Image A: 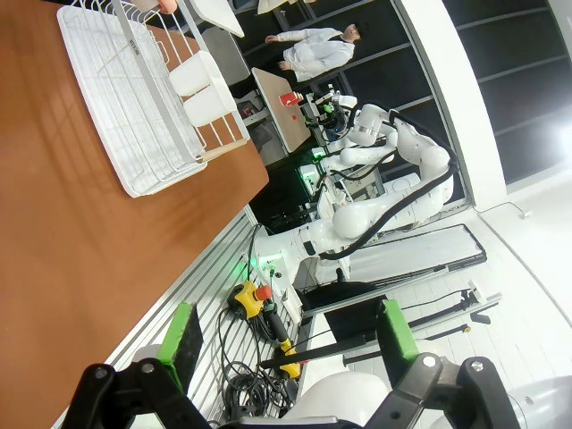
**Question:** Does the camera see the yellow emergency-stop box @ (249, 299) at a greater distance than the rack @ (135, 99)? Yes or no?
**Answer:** yes

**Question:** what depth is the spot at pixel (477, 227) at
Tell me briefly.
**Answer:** 3.85 m, roughly.

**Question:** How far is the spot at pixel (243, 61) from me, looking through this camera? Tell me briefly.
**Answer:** Looks like 4.20 m.

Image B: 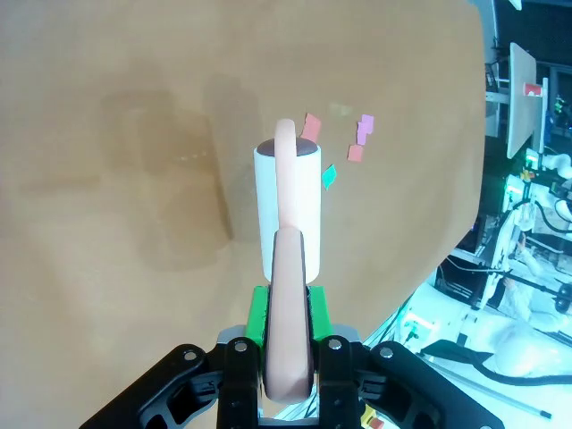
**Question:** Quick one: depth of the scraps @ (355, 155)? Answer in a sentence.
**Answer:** I'd say 0.37 m.

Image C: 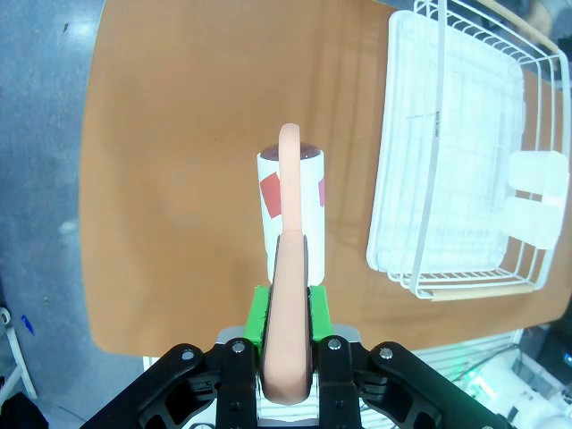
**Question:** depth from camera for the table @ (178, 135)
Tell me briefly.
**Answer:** Close to 0.40 m.

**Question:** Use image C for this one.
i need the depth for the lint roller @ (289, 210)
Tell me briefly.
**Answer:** Looks like 0.16 m.

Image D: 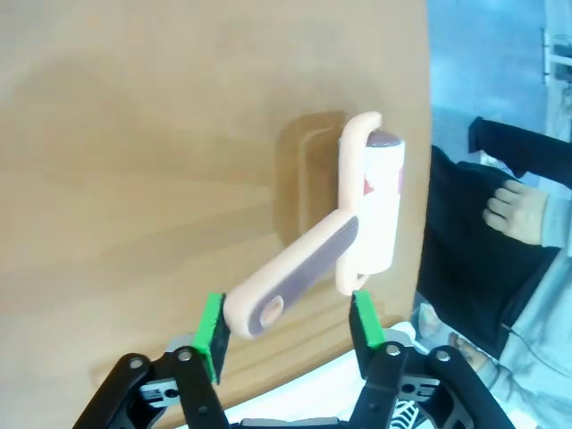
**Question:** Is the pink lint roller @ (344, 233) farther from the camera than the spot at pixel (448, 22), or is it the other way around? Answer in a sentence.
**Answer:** The farther one is the spot at pixel (448, 22).

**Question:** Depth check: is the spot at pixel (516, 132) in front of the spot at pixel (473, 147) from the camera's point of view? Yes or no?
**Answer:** yes

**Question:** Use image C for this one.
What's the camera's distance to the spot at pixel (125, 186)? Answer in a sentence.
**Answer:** I'd estimate 0.40 m.

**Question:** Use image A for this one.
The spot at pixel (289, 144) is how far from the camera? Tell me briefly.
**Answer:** Roughly 2.02 m from the viewpoint.

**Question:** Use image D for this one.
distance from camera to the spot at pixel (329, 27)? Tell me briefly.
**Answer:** Depth: 0.20 m.

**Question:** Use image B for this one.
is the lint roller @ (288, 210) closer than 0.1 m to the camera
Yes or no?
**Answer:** no

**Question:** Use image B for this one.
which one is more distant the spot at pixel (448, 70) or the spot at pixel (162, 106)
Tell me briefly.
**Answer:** The spot at pixel (448, 70), by depth.

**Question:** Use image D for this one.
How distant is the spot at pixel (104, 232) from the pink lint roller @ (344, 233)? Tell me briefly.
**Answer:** Looks like 0.15 m.

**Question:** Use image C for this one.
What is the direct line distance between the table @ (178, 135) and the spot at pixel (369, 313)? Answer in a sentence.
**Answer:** My estimate is 0.41 m.

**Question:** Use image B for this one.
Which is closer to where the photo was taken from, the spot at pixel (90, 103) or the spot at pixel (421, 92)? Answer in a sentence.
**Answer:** The spot at pixel (90, 103) is the nearer one.

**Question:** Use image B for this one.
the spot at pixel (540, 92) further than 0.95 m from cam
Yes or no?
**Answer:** yes

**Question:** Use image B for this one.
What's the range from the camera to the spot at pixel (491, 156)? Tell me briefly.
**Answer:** 1.57 m, roughly.

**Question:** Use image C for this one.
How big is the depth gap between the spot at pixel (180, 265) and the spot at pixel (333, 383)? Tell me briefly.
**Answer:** About 0.36 m further away.

